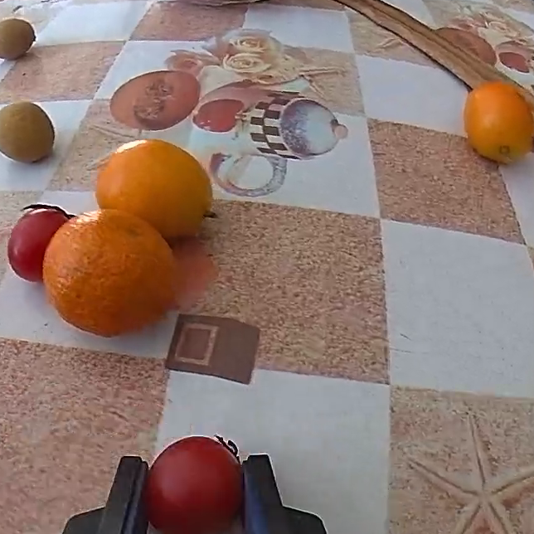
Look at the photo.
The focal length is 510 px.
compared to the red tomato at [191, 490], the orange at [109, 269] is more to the left in this shot.
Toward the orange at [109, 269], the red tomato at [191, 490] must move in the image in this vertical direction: up.
